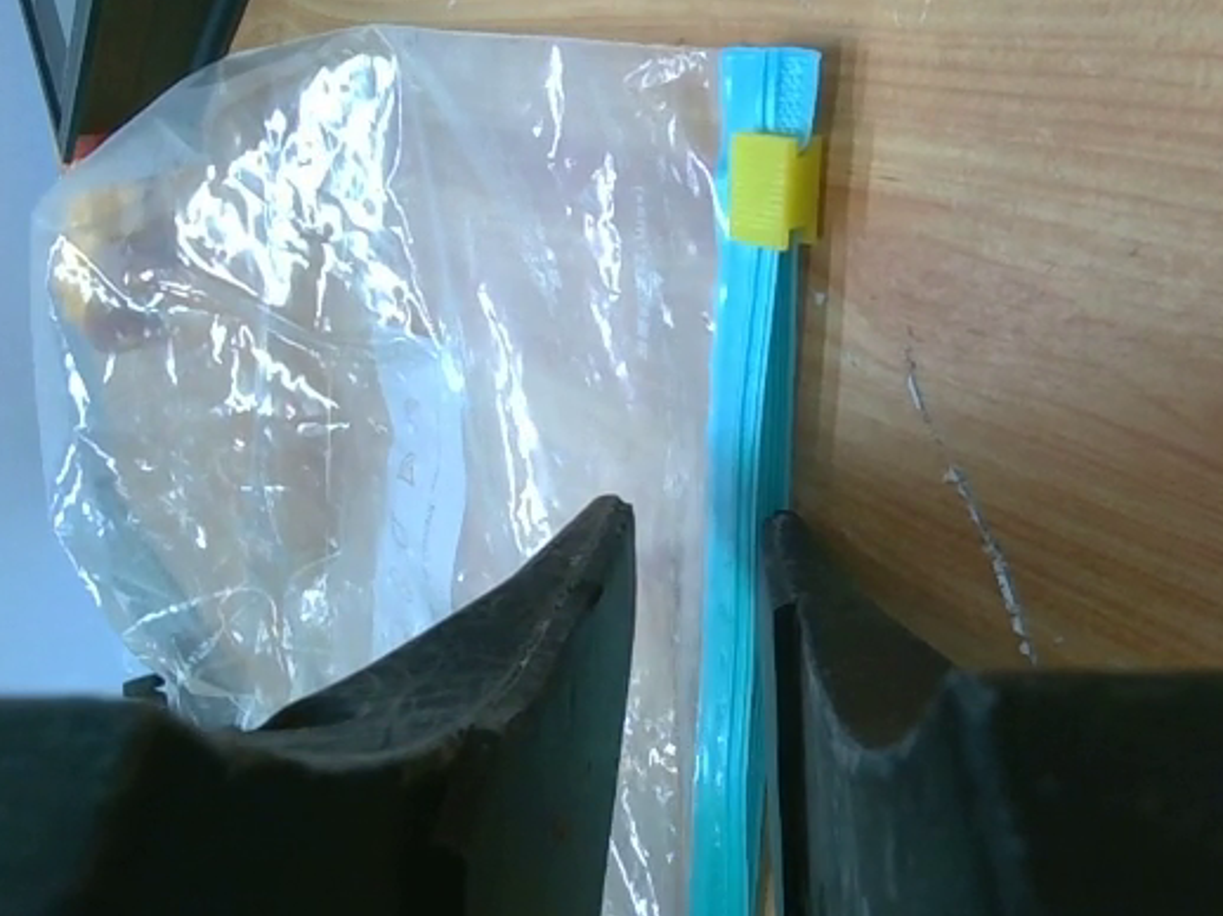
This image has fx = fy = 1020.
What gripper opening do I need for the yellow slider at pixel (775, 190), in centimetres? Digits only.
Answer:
1.2
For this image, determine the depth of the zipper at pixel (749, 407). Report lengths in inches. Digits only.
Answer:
5.7
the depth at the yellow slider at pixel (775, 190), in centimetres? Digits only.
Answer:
13.2
